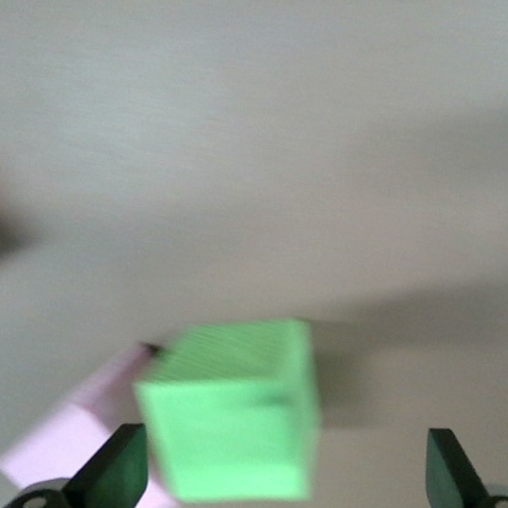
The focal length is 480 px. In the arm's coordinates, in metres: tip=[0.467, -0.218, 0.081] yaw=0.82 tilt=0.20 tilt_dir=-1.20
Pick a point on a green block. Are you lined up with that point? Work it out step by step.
Green block: at (234, 428)
Going straight down, the gripper lands at: (298, 407)
Offset right in the picture: about -0.026 m
Offset up in the picture: about -0.009 m
Picture right, in the arm's axes = (cos(yaw), sin(yaw)) = (cos(0.82), sin(0.82)) = (0.682, 0.731)
Picture up, in the arm's axes = (-sin(yaw), cos(yaw)) = (-0.731, 0.682)
Move = offset right * picture right + offset up * picture up = -0.026 * (0.682, 0.731) + (-0.009) * (-0.731, 0.682) = (-0.011, -0.025) m
Target = tip + move = (0.467, -0.218) + (-0.011, -0.025) = (0.456, -0.243) m
Distance to move = sqrt((-0.011)^2 + (-0.025)^2) = 0.027 m
Lined up (within 0.02 m)? 0.027 >= 0.02, so no
